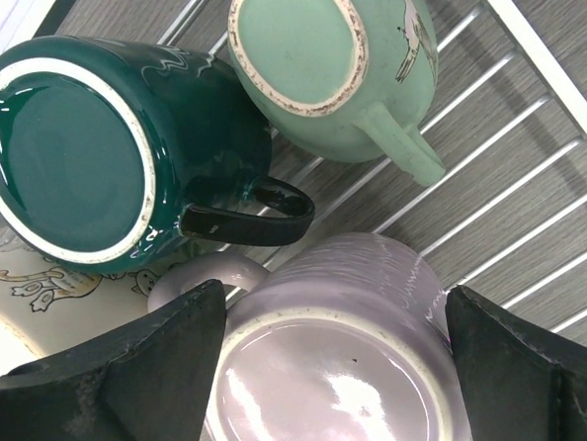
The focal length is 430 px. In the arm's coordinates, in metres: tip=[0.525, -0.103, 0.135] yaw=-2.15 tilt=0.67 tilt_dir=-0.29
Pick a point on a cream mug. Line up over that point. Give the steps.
Cream mug: at (18, 307)
Where the gripper would land: (335, 294)
Gap right in the picture ~ -0.103 m
Gap up in the picture ~ -0.002 m
Picture right, in the arm's axes = (cos(yaw), sin(yaw)) = (cos(-2.15), sin(-2.15)) = (-0.547, -0.837)
Picture up, in the arm's axes = (-sin(yaw), cos(yaw)) = (0.837, -0.547)
Move = gap right * picture right + gap up * picture up = -0.103 * (-0.547, -0.837) + (-0.002) * (0.837, -0.547) = (0.055, 0.087) m
Target = tip + move = (0.525, -0.103) + (0.055, 0.087) = (0.580, -0.016) m
Distance to move = sqrt(0.055**2 + 0.087**2) = 0.103 m
Already lined up (within 0.02 m)? 0.103 >= 0.02, so no
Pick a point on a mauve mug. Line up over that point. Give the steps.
Mauve mug: at (335, 399)
Where the gripper would land: (335, 294)
Gap right in the picture ~ 0.002 m
Gap up in the picture ~ -0.034 m
Picture right, in the arm's axes = (cos(yaw), sin(yaw)) = (cos(-2.15), sin(-2.15)) = (-0.547, -0.837)
Picture up, in the arm's axes = (-sin(yaw), cos(yaw)) = (0.837, -0.547)
Move = gap right * picture right + gap up * picture up = 0.002 * (-0.547, -0.837) + (-0.034) * (0.837, -0.547) = (-0.030, 0.017) m
Target = tip + move = (0.525, -0.103) + (-0.030, 0.017) = (0.495, -0.086) m
Distance to move = sqrt((-0.030)**2 + 0.017**2) = 0.034 m
Already lined up (within 0.02 m)? 0.034 >= 0.02, so no
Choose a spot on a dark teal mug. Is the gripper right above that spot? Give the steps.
Dark teal mug: at (120, 129)
Where the gripper would land: (335, 294)
Gap right in the picture ~ -0.067 m
Gap up in the picture ~ 0.057 m
Picture right, in the arm's axes = (cos(yaw), sin(yaw)) = (cos(-2.15), sin(-2.15)) = (-0.547, -0.837)
Picture up, in the arm's axes = (-sin(yaw), cos(yaw)) = (0.837, -0.547)
Move = gap right * picture right + gap up * picture up = -0.067 * (-0.547, -0.837) + 0.057 * (0.837, -0.547) = (0.084, 0.025) m
Target = tip + move = (0.525, -0.103) + (0.084, 0.025) = (0.609, -0.078) m
Distance to move = sqrt(0.084**2 + 0.025**2) = 0.088 m
Lined up (within 0.02 m)? 0.088 >= 0.02, so no
